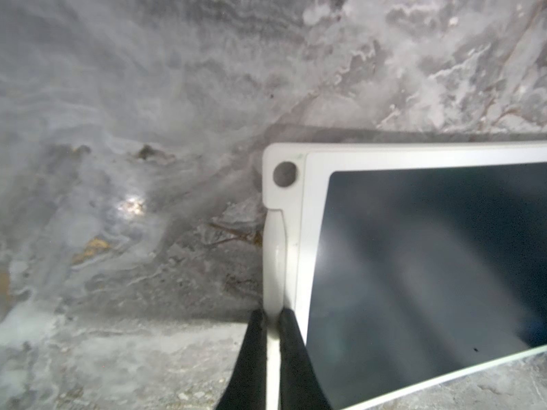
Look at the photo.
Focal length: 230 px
The depth of the spot at pixel (304, 376) is 6 centimeters.
The distance between the lens and the spot at pixel (24, 331) is 7 centimeters.
Looking through the camera, the spot at pixel (35, 308) is about 7 centimeters away.
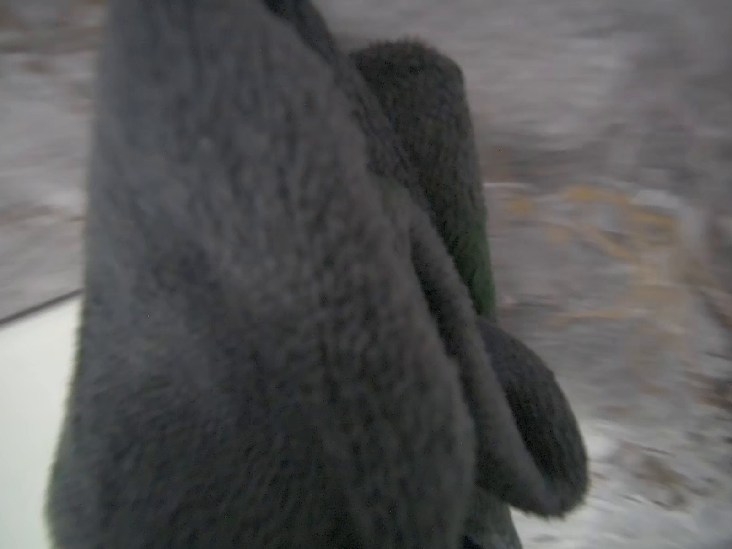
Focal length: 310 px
The depth of the spot at pixel (722, 41) is 6 centimeters.
The distance between the lens and the spot at pixel (680, 99) is 7 centimeters.
Looking through the camera, the spot at pixel (62, 235) is about 9 centimeters away.
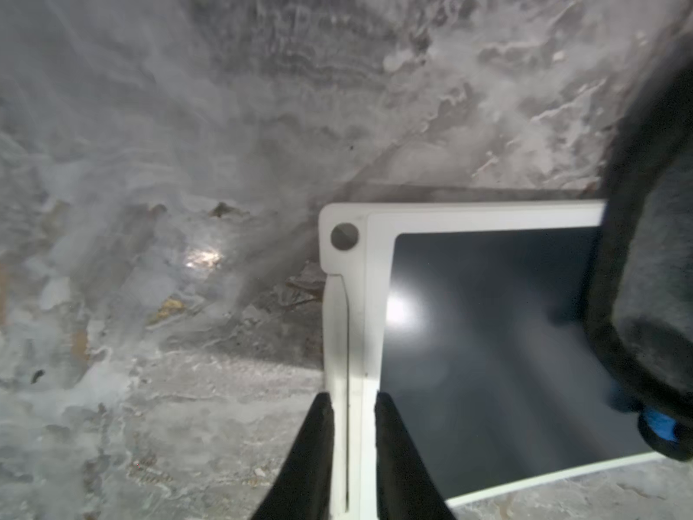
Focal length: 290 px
The depth of the spot at pixel (304, 244) is 9 centimeters.
The distance between the lens and the spot at pixel (239, 68) is 7 centimeters.
Looking through the camera, the spot at pixel (170, 410) is about 11 centimeters away.
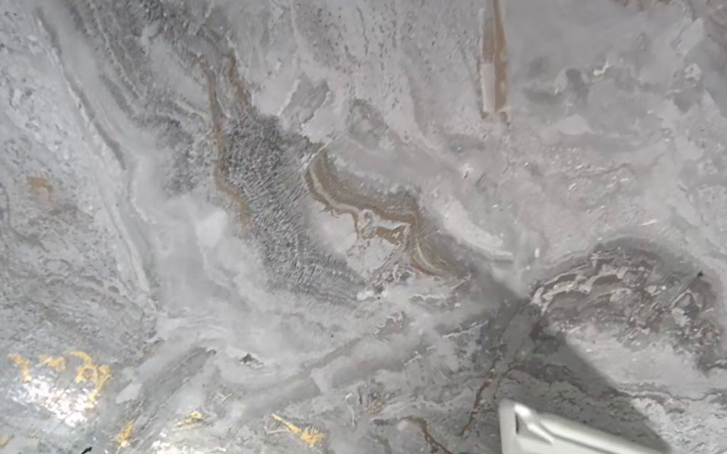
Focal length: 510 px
The depth of the spot at pixel (302, 143) is 22 centimeters.
The distance between the lens and the spot at pixel (660, 394) is 27 centimeters.
Looking through the camera, the spot at pixel (446, 363) is about 24 centimeters away.
